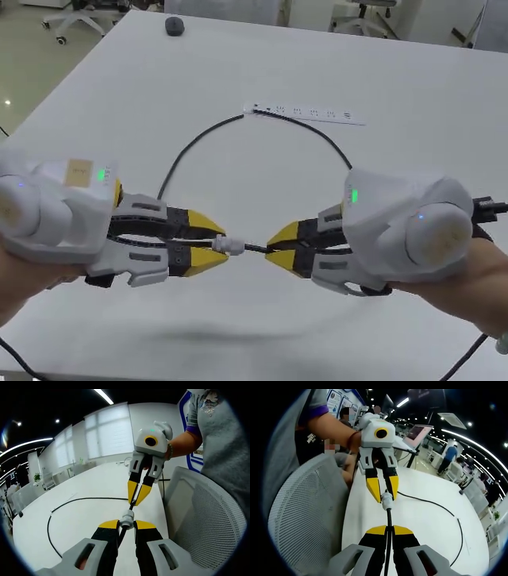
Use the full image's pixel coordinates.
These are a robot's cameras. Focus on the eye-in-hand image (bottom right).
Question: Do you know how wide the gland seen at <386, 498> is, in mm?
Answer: 21 mm

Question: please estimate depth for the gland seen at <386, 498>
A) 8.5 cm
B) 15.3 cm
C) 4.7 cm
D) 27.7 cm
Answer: B

